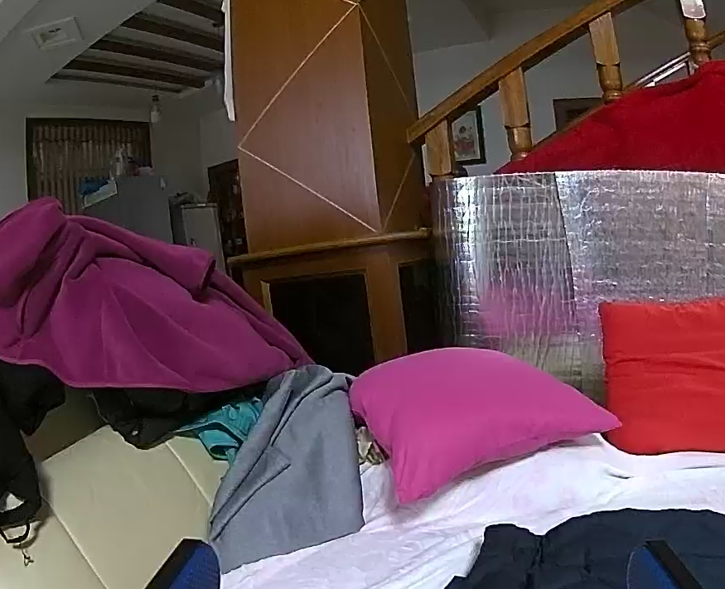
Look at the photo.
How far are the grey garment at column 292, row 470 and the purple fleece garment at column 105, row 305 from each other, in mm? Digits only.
403
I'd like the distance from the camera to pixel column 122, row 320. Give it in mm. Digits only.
693
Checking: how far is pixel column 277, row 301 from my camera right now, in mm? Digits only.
1250
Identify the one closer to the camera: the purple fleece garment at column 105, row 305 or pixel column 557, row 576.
pixel column 557, row 576
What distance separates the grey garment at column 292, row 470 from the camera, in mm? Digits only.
800
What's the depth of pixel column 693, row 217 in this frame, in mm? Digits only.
986
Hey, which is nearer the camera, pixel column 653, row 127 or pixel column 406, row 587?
pixel column 406, row 587
